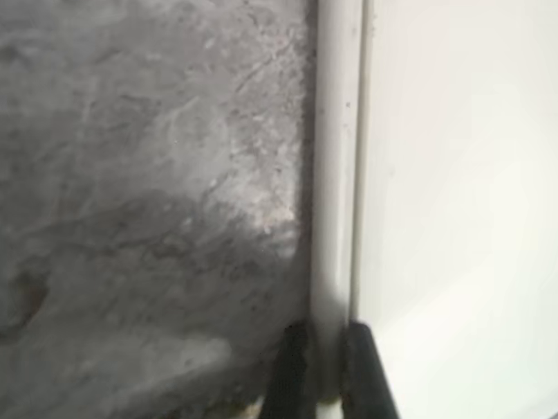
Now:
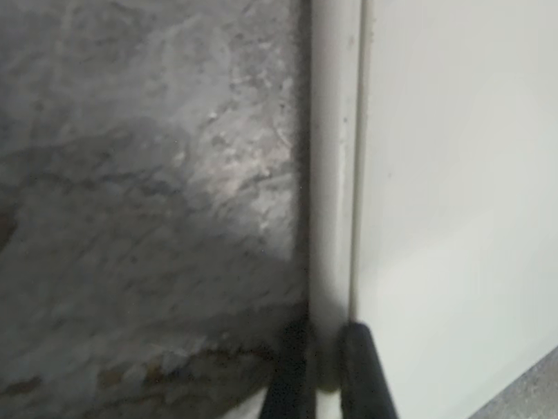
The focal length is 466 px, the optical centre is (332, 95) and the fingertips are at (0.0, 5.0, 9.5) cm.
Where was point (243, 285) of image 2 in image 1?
[251, 339]
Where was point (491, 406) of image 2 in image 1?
out of view
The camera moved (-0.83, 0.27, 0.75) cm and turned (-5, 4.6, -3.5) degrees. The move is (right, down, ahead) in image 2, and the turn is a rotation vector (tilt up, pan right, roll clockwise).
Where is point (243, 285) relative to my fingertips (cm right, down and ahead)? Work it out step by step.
Same point in image 1: (251, 339)
Lens distortion: small
Corrected for the turn = (251, 339) rotated by (5, -4.6, 3.5) degrees = (203, 287)
Parallax in x = 203 - 243 = -40 px
Pixels from centre = 203 - 332 = -129 px
Depth = (focal length × move right - pixels from centre × move ahead) / parallax = (466 × (-0.83) - (-129) × 0.75) / (-40) = (-386.78 - (-96.75)) / (-40) = -290.03 / (-40) = 7.3 cm
Right of the camera ≈ -1.4 cm
Down from the camera ≈ 2.8 cm
From the fingertips = (right, down, depth) - fingertips = (-1.4, 2.8, 7.3) - (0.0, 5.0, 9.5) = (-1.4, -2.2, -2.2) cm
If I closed now, would that point be between the fingertips? no
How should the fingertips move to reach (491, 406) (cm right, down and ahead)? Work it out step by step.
Same point in image 1: out of view, so can't triangulate
Depth ≈ 14.9 cm
Right of the camera ≈ 5.1 cm
Down from the camera ≈ 9.4 cm
From the fingertips = (right, down, depth) - fingertips = (5.1, 9.4, 14.9) - (0.0, 5.0, 9.5) = (5.1, 4.4, 5.4) cm
If I closed now, would that point be between the fingertips? no
